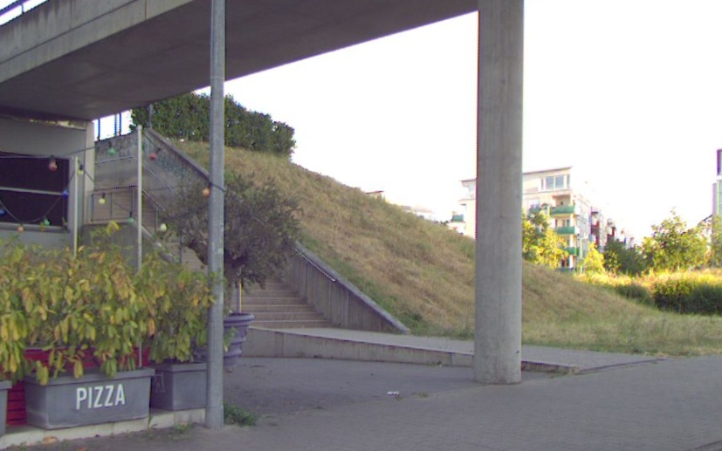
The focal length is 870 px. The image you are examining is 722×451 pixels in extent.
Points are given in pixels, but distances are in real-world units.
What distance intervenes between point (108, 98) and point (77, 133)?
231 centimetres

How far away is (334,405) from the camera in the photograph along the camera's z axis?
8.86 meters

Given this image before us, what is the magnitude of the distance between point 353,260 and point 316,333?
6.09m

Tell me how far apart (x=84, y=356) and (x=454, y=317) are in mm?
14455

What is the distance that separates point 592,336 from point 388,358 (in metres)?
5.43

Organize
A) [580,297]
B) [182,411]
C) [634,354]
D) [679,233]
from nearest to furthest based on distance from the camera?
[182,411] → [634,354] → [580,297] → [679,233]

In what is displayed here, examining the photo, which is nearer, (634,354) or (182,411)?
(182,411)

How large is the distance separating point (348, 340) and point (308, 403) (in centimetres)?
654

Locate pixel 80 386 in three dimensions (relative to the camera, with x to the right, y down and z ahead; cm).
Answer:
(-227, 126, 679)

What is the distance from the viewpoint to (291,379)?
37.9 feet

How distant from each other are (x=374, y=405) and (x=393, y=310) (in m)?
10.6

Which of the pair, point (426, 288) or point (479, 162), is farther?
point (426, 288)

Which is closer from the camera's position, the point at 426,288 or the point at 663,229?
the point at 426,288

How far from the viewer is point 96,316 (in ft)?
22.8

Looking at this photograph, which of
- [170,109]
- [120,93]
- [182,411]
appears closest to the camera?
[182,411]

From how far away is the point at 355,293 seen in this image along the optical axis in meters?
19.8

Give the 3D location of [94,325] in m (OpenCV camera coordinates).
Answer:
(-2.13, 0.77, 6.72)

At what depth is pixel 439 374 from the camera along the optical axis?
39.0ft

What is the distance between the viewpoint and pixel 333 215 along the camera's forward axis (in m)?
25.8

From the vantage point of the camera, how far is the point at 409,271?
22862mm

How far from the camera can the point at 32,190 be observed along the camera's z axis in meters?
21.4

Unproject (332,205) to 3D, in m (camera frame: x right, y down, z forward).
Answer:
(-0.90, -0.59, 26.66)

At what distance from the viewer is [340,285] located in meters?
20.1
